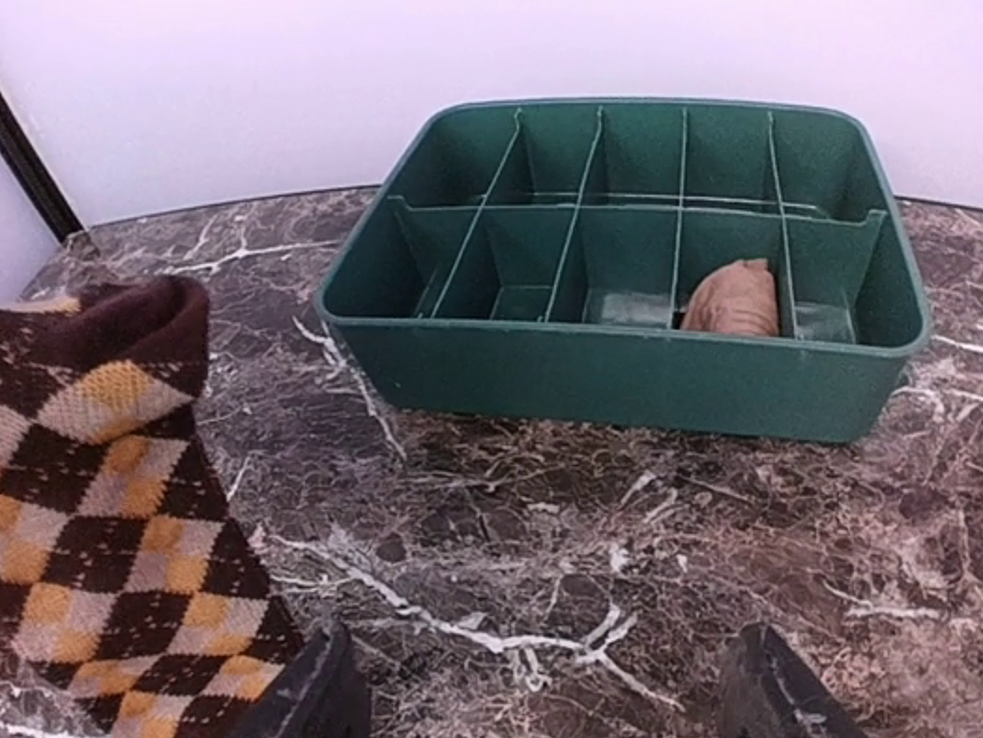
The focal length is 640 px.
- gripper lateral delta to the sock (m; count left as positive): 0.12
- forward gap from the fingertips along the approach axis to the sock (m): 0.05
